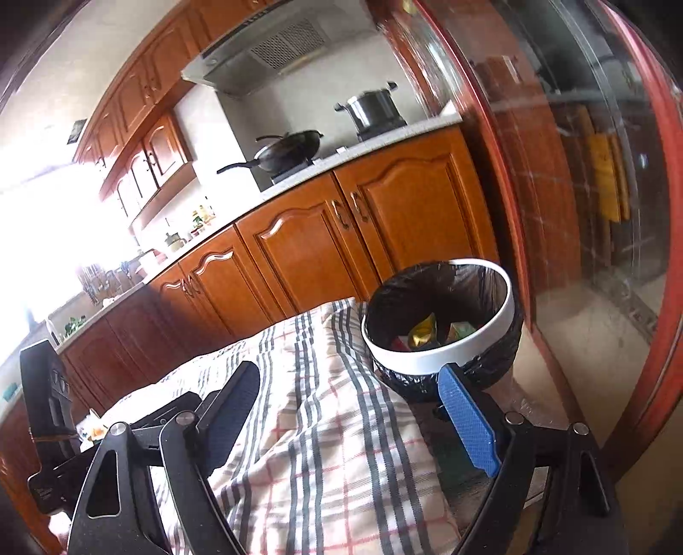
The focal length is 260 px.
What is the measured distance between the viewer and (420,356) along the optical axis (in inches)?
9.29

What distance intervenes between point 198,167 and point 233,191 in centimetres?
27.4

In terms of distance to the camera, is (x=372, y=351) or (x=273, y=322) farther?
(x=273, y=322)

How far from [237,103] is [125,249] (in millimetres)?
1450

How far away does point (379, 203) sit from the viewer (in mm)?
788

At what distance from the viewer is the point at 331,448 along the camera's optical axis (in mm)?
200

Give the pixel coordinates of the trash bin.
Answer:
(440, 342)

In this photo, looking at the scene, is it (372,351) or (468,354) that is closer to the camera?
(468,354)

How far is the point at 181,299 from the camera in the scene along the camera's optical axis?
1.18 meters

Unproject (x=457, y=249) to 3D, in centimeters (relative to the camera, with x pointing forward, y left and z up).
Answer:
(81.2, -36.9, 14.0)

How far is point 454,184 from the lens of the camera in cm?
71.2

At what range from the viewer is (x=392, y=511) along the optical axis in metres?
0.14

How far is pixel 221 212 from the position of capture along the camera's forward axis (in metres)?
1.23

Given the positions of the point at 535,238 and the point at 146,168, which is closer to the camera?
the point at 535,238

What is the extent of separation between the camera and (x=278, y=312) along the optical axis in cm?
107.9

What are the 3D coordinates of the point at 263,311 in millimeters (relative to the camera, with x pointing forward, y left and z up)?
(1094, 360, -81)

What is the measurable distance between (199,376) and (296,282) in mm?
582

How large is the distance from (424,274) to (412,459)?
27.2 cm
